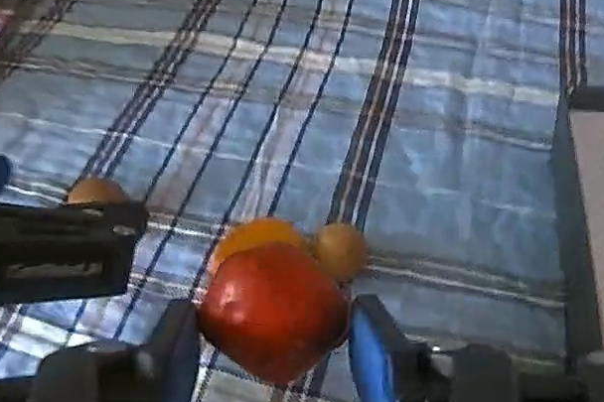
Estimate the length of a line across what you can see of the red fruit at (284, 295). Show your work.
Real size ≈ 2.4 cm
Endpoints: (234, 361), (313, 259)
Size in the image = √((313 − 234)² + (361 − 259)²) = 129 px
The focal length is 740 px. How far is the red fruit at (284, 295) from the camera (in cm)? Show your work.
Distance from the camera = focal length × real size ÷ size in the image = 740 × 2.4 ÷ 129 = 13.8 cm
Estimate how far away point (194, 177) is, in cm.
35.3
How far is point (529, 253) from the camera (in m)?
0.30
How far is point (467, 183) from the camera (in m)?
0.34
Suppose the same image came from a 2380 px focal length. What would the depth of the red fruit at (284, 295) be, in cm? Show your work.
Distance from the camera = focal length × real size ÷ size in the image = 2380 × 2.4 ÷ 129 = 44.3 cm
